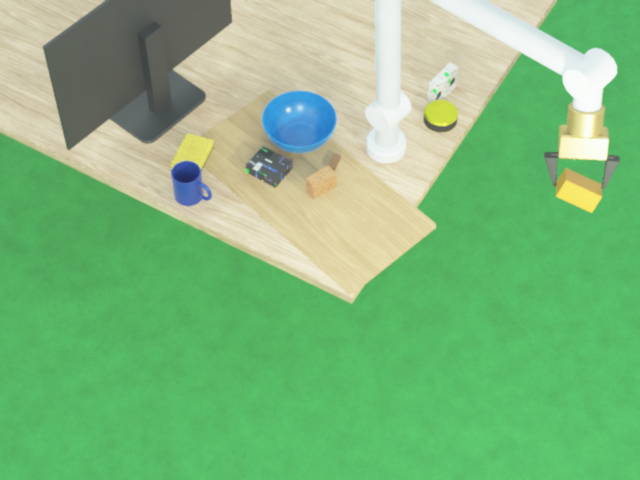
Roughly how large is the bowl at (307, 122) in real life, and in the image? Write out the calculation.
True span: about 18.2 cm
Edge pixels: (262, 122), (336, 122)
Span in the image = 336 - 262 = 74 px
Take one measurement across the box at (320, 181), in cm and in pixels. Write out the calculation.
True span: about 8.2 cm
Edge pixels: (306, 191), (335, 173)
Span in the image = sqrt((335 - 306)^2 + (191 - 173)^2) = 34 px
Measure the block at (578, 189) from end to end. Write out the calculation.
True span: about 9.4 cm
Edge pixels: (558, 181), (599, 199)
Span in the image = sqrt((599 - 558)^2 + (199 - 181)^2) = 45 px
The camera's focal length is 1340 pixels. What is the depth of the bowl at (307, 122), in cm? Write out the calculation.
Distance from the camera = focal length * true span / span in the image = 1340 * 18.2 / 74 = 329.6 cm
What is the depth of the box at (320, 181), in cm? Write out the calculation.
Distance from the camera = focal length * true span / span in the image = 1340 * 8.2 / 34 = 323.2 cm
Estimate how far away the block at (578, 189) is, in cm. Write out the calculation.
Distance from the camera = focal length * true span / span in the image = 1340 * 9.4 / 45 = 279.9 cm
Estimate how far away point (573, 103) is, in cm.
274.8
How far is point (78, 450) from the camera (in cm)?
368.9
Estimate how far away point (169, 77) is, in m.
3.43
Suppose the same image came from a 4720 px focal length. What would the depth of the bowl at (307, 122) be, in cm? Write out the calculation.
Distance from the camera = focal length * true span / span in the image = 4720 * 18.2 / 74 = 1160.9 cm
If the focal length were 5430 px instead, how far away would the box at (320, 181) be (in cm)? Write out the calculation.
Distance from the camera = focal length * true span / span in the image = 5430 * 8.2 / 34 = 1309.6 cm
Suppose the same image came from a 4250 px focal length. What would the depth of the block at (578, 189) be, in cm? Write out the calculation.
Distance from the camera = focal length * true span / span in the image = 4250 * 9.4 / 45 = 887.8 cm
